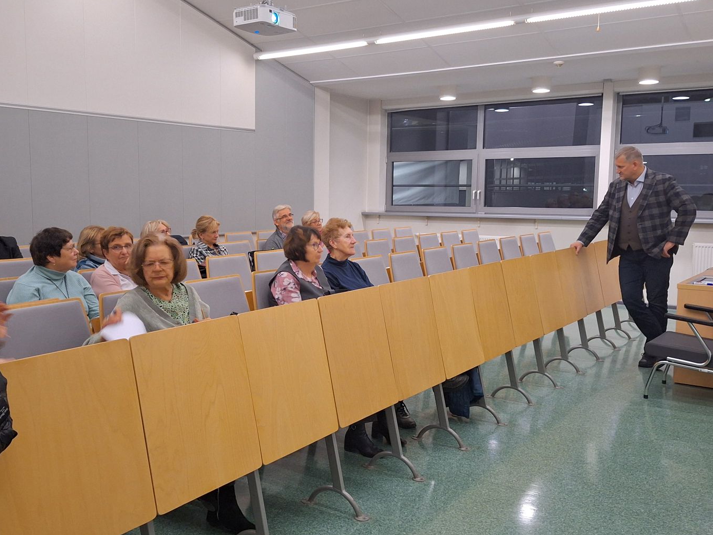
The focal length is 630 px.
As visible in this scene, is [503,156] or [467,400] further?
[503,156]

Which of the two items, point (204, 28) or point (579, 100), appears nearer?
point (204, 28)

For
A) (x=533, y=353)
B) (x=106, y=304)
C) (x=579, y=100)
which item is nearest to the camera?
(x=106, y=304)

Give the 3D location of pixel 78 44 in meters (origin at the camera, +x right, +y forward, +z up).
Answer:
(-3.10, 6.68, 2.49)

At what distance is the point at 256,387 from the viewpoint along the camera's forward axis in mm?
2443

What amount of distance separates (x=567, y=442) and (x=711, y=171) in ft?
22.4

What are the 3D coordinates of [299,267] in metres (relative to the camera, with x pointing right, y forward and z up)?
(-0.33, 3.53, 0.00)

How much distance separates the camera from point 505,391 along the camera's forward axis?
4.75 m

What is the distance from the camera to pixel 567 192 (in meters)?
10.2

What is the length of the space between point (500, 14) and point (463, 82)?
2.55 m

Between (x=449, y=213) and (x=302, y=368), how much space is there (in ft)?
28.1

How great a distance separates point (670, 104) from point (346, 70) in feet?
15.1

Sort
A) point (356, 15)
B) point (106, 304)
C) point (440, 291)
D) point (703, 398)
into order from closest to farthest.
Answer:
point (106, 304), point (440, 291), point (703, 398), point (356, 15)

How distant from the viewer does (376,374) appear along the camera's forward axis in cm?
306

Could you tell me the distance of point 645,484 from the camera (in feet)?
10.8

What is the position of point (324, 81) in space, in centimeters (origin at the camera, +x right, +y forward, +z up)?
(-53, 1001, 299)

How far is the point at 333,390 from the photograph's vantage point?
2803 mm

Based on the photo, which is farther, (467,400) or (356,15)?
(356,15)

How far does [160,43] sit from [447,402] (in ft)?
19.3

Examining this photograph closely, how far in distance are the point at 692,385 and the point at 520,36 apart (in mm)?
4617

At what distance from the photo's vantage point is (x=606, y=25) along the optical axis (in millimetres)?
7269

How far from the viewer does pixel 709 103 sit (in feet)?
29.9

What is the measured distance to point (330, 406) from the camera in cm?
277
